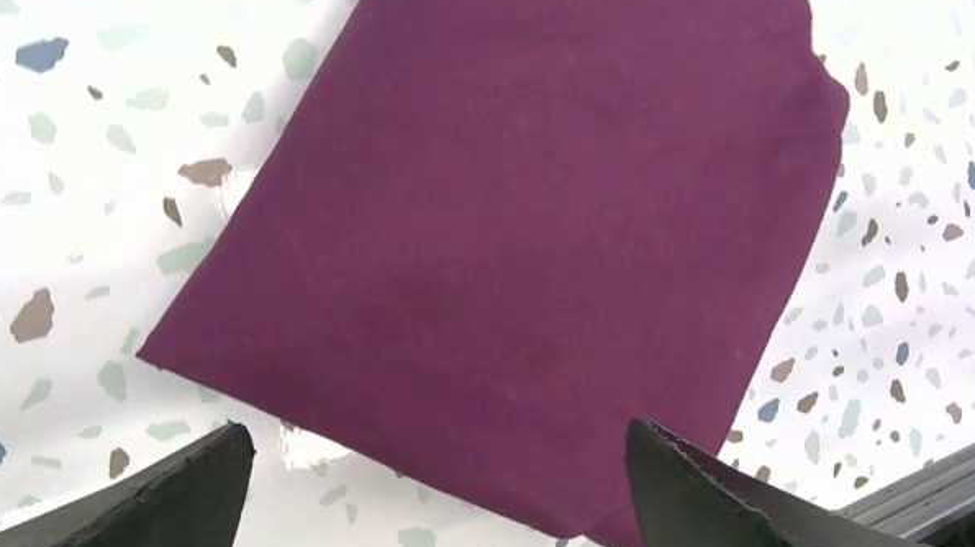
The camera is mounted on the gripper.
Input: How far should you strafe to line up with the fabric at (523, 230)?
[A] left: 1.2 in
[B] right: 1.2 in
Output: B
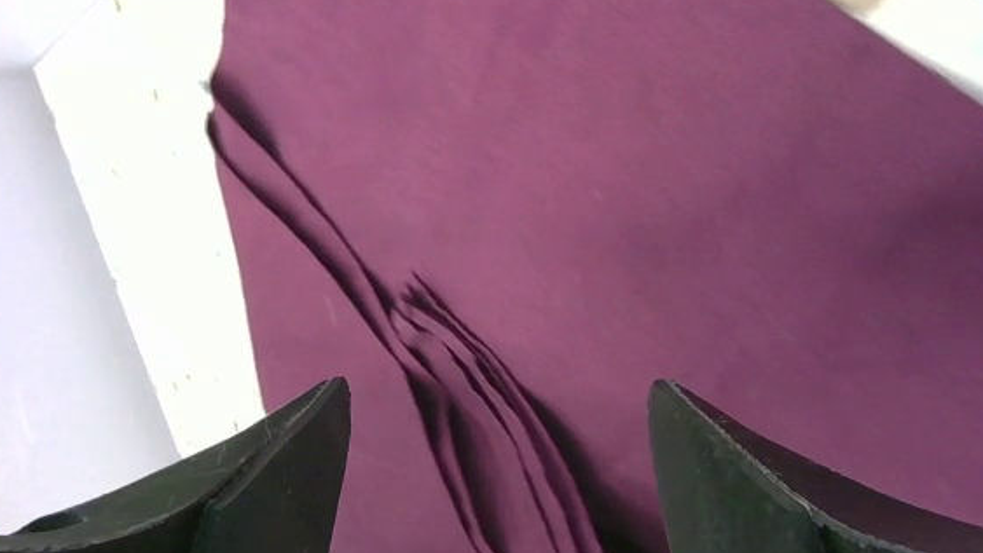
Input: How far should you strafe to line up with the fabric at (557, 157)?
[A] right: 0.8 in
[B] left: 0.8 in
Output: A
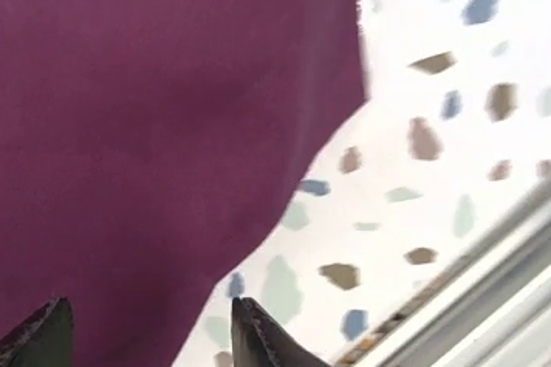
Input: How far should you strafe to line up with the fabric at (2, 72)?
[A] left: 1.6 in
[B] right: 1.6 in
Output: A
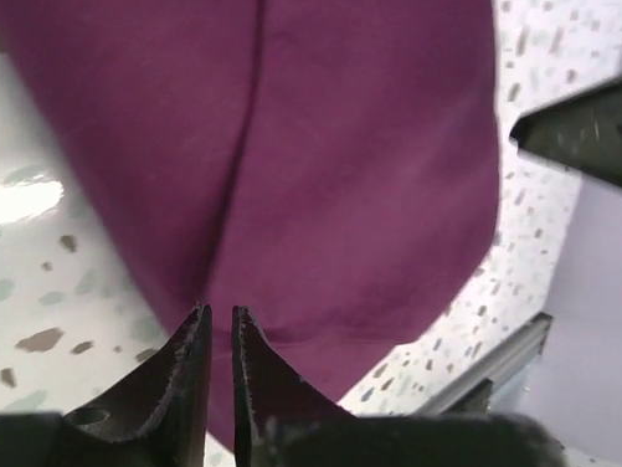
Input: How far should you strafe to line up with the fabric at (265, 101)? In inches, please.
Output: Right: 0.6 in.
